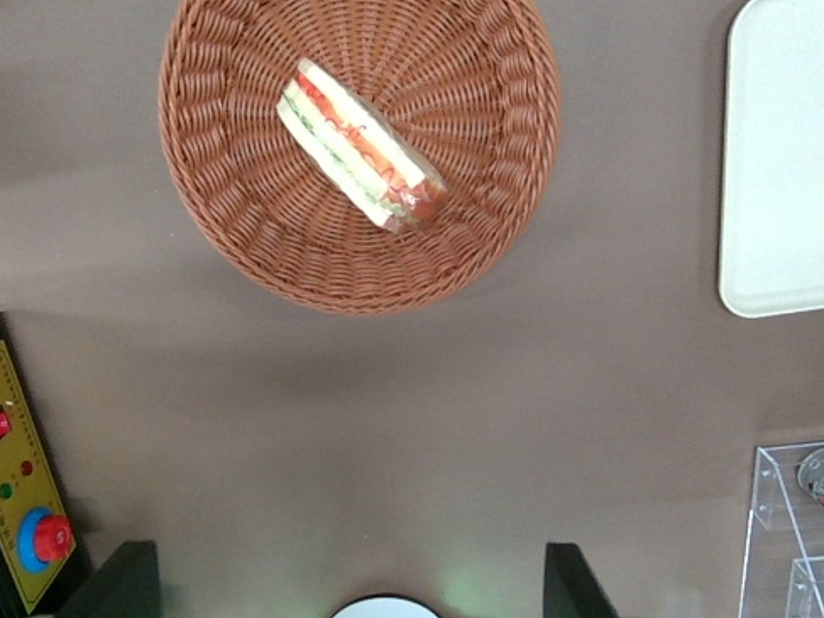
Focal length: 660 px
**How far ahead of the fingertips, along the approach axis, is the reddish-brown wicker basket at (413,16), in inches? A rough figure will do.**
approx. 15 inches

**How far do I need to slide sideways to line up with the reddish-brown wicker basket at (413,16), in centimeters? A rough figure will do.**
right 2 centimeters

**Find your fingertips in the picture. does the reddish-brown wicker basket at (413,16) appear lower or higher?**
higher

